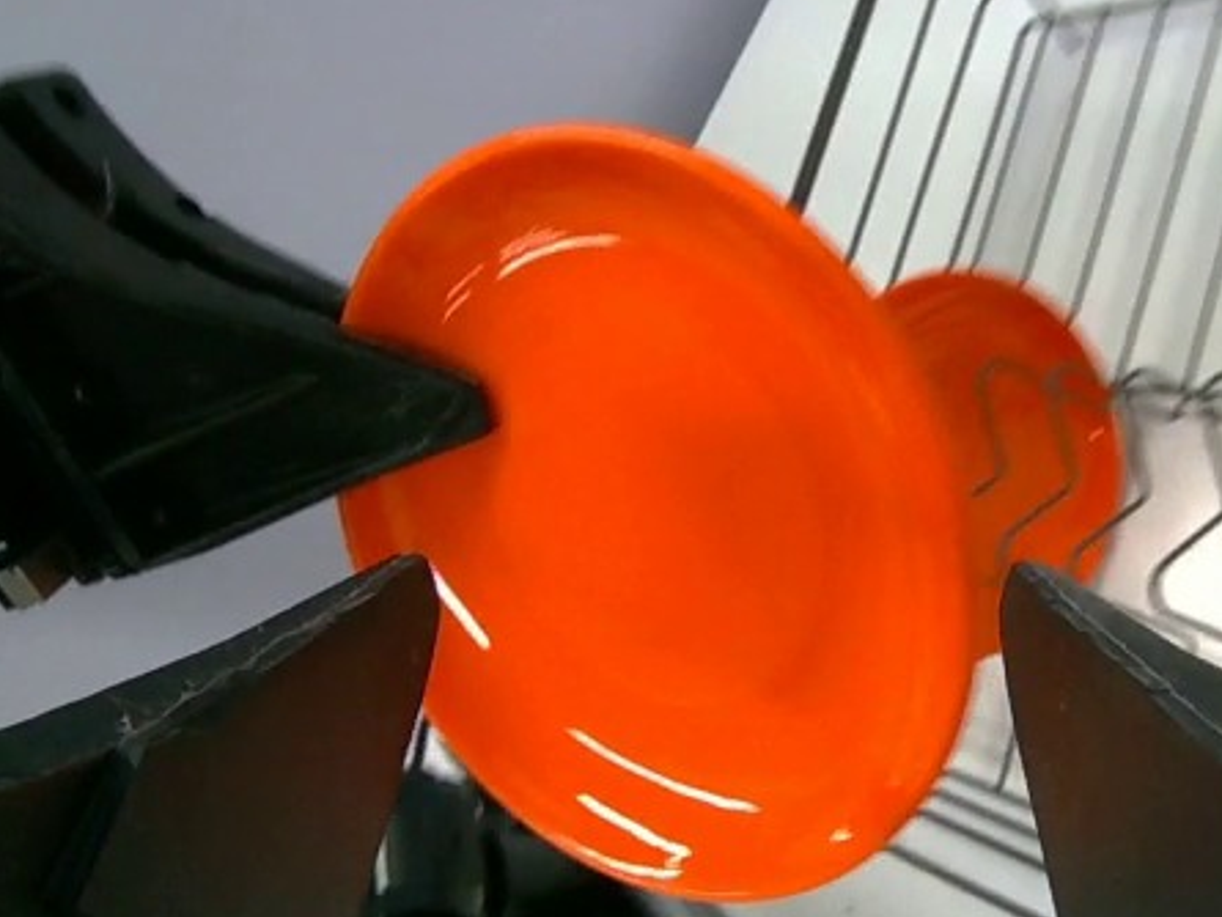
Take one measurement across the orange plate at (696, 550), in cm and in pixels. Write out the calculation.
Physical span ~ 14.8 cm
Opposite edges: (481, 147), (837, 874)
Span in the image = sqrt((837 - 481)**2 + (874 - 147)**2) = 809 px
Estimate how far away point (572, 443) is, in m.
0.23
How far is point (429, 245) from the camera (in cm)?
21.5
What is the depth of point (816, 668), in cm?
20.9
